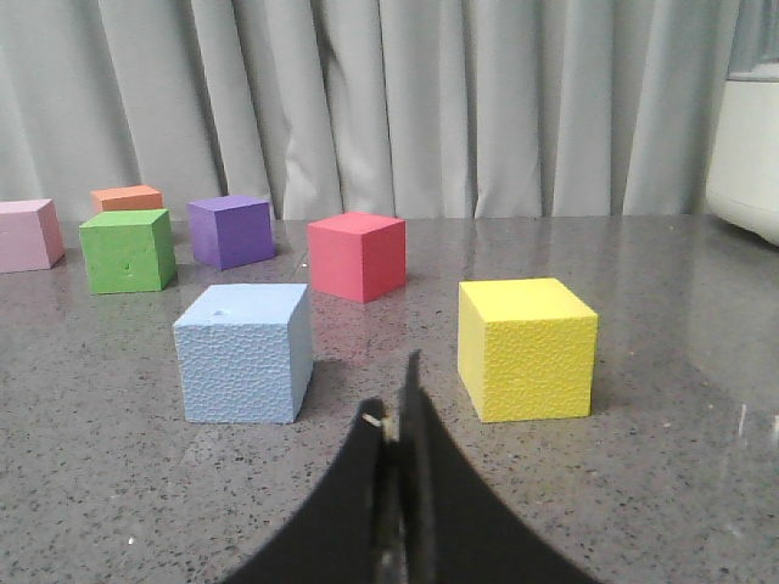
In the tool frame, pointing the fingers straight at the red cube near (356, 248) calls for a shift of 0.029 m to the left and 0.076 m down.
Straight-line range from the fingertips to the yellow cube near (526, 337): 0.203 m.
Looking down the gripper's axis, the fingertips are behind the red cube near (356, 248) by 0.361 m.
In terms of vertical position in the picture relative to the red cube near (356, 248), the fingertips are further down.
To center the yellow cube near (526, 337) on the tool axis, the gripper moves 0.068 m to the right and 0.065 m down.
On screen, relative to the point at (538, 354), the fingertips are lower.
